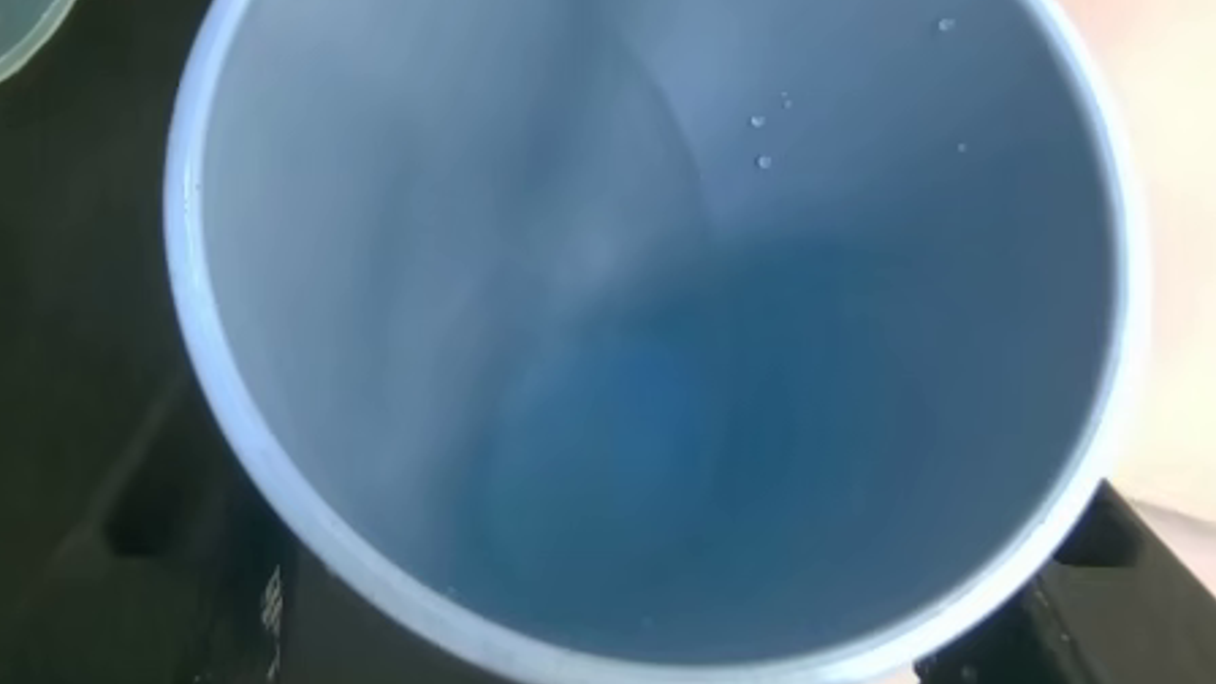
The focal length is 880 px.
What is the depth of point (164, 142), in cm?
24.0
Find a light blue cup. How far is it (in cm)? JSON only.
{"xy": [650, 33], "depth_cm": 11.1}
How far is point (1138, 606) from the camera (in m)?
0.073
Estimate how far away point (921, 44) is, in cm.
9.5
